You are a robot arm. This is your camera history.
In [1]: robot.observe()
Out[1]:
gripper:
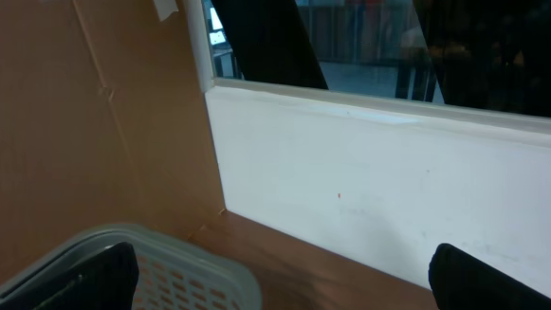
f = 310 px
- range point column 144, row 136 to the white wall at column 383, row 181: 47.8 centimetres
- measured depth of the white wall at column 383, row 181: 58.0 centimetres
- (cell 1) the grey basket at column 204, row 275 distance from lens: 38.1 centimetres
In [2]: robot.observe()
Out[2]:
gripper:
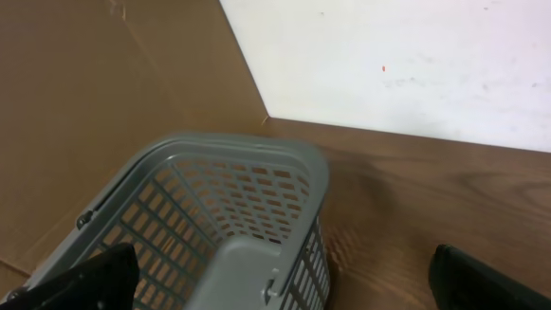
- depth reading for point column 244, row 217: 54.5 centimetres
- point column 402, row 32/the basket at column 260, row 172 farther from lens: point column 402, row 32
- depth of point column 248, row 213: 54.4 centimetres
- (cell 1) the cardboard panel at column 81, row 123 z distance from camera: 51.5 centimetres
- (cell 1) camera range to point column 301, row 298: 63.6 centimetres
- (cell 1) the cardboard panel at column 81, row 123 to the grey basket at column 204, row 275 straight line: 33.8 centimetres
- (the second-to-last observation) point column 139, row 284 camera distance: 47.4 centimetres
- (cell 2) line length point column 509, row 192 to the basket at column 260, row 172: 44.1 centimetres
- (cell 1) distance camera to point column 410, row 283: 64.6 centimetres
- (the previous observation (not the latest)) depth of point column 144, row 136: 62.2 centimetres
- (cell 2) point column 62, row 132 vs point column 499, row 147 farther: point column 499, row 147
